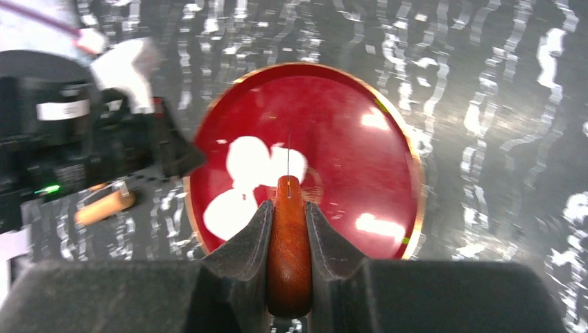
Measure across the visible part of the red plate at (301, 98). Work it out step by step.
Real size ≈ 27.6 cm
Edge pixels: (206, 154), (420, 164)
Size in pixels = √((420 − 206)² + (164 − 154)²) = 214 px
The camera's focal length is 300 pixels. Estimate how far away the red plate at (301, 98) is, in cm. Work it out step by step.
Depth = focal length × real size ÷ size in pixels = 300 × 27.6 ÷ 214 = 38.7 cm
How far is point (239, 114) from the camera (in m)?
0.40
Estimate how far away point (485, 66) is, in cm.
30.1
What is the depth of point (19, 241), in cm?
61.7
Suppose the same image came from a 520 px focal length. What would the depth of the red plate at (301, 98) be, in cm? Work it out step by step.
Depth = focal length × real size ÷ size in pixels = 520 × 27.6 ÷ 214 = 67.1 cm
